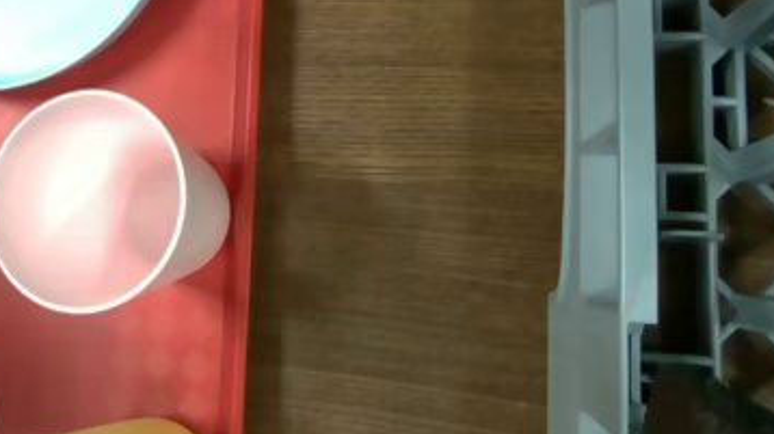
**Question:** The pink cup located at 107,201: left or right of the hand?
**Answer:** That's left.

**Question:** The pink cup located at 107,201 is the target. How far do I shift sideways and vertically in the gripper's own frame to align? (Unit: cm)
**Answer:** Move the gripper 9.0 cm to the left and 8.4 cm down.

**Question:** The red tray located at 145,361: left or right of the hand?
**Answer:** That's left.

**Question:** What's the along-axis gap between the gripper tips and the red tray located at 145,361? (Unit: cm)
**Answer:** That'd be 17.0 cm.

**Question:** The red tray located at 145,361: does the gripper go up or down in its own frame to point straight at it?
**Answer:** It's down.

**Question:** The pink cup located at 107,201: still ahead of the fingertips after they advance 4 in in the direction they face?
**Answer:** yes

